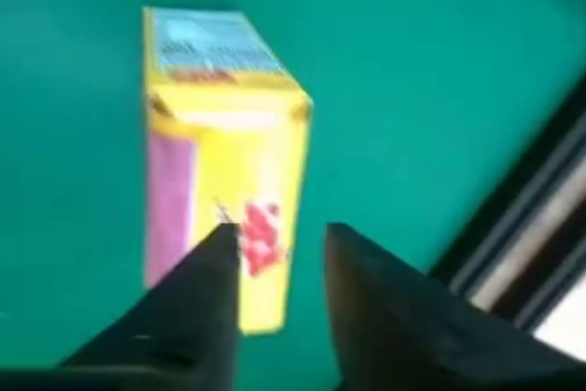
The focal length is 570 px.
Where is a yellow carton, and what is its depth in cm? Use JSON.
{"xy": [218, 153], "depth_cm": 13.5}
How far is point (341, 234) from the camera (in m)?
0.099
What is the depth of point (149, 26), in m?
0.217
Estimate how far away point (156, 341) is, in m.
0.063
